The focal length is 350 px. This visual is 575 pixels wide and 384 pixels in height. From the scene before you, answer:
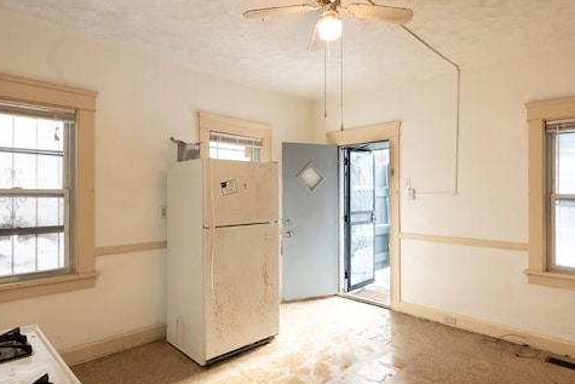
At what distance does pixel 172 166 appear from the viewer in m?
3.13

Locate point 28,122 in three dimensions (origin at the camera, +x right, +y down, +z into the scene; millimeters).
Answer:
(-1922, -513, 2665)

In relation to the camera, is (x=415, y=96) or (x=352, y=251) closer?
(x=415, y=96)

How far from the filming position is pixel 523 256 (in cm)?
305

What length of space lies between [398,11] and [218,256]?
2101 millimetres

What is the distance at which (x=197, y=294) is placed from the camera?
2.80m

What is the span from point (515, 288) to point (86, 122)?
3946mm

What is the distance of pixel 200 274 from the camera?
9.13 ft

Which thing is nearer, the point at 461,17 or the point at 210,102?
the point at 461,17

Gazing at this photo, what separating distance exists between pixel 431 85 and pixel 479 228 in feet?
5.05

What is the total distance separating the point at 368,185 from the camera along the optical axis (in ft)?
16.6

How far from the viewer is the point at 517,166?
10.1 feet

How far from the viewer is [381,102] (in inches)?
159

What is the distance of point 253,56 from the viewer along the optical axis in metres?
3.20

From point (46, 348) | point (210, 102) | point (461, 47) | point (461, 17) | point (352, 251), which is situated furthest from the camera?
point (352, 251)

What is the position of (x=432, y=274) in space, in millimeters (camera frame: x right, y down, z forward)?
(1532, 865, 3618)

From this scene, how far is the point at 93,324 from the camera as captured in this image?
2.90 m

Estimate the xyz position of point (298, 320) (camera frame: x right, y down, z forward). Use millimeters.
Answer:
(122, 1359, 3688)

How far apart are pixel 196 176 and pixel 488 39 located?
259cm

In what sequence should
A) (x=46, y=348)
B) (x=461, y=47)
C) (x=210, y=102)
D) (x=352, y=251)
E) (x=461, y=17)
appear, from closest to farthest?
(x=46, y=348) → (x=461, y=17) → (x=461, y=47) → (x=210, y=102) → (x=352, y=251)

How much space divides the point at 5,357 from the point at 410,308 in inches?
137

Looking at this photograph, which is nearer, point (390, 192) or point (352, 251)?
point (390, 192)

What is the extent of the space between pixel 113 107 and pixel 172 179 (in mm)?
774
